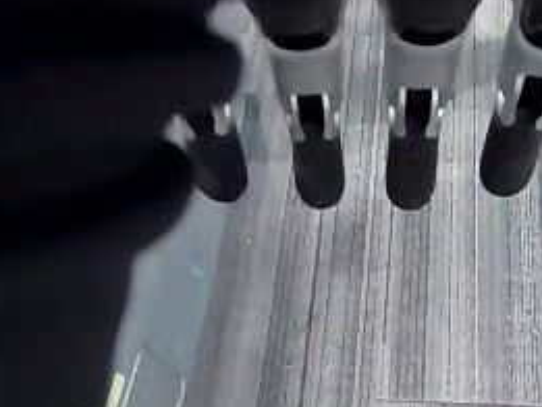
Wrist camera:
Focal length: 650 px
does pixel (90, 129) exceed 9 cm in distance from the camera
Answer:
no
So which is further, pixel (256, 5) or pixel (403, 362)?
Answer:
pixel (403, 362)
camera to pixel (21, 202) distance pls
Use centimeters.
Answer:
6.8 cm
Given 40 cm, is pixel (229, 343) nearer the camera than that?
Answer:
no
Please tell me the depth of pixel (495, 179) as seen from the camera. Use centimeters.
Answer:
16.5 cm
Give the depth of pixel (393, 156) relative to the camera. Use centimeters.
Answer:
17.9 cm
